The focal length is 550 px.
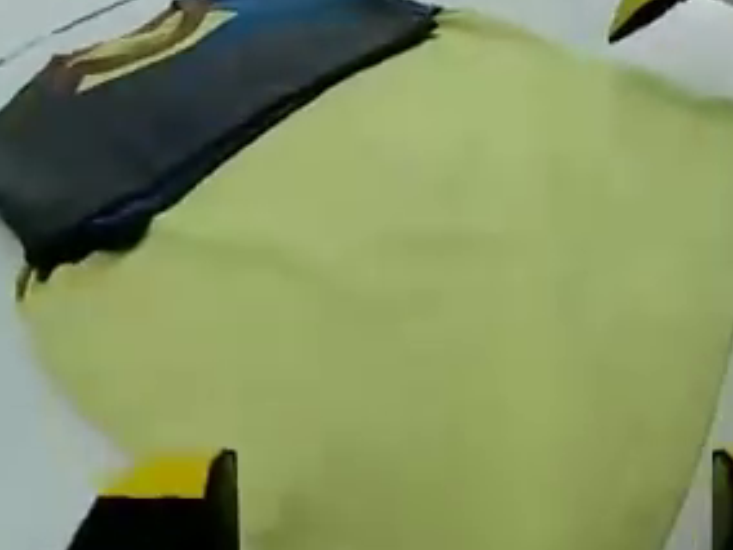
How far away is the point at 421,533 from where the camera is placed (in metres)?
0.14

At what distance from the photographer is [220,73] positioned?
309 millimetres

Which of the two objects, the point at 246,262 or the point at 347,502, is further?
the point at 246,262

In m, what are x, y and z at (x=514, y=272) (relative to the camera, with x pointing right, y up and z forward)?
(0.058, 0.001, 0.210)

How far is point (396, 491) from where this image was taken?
15.3 centimetres

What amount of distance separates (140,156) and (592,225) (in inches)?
8.65

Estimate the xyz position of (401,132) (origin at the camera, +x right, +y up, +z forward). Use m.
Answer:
(0.017, 0.072, 0.271)

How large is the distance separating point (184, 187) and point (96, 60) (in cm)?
18.1

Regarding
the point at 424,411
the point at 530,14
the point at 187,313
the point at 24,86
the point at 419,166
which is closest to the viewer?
the point at 424,411

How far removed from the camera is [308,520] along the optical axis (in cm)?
14.7

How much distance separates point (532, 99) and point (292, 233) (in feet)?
0.57

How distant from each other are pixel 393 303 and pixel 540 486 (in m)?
0.08

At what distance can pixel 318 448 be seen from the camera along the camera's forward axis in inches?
6.38

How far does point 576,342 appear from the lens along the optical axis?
0.19 m

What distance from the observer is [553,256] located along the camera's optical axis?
8.51 inches

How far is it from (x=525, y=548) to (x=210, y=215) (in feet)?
0.57

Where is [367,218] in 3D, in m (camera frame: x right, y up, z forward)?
(0.000, 0.024, 0.229)

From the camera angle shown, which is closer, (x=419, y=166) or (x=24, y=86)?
(x=419, y=166)

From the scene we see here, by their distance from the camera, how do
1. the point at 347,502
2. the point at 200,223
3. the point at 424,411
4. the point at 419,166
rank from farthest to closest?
the point at 419,166, the point at 200,223, the point at 424,411, the point at 347,502

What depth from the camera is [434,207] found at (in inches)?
9.22

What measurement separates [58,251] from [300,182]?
0.378ft

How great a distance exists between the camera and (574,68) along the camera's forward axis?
0.33 m
